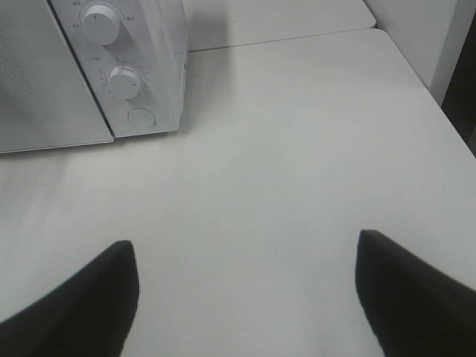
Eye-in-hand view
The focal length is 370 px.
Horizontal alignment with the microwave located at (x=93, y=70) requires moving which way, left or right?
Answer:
left
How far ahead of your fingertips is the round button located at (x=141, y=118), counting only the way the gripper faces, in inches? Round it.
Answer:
15
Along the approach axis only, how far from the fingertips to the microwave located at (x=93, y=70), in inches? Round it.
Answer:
14
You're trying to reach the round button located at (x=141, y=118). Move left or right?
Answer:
left
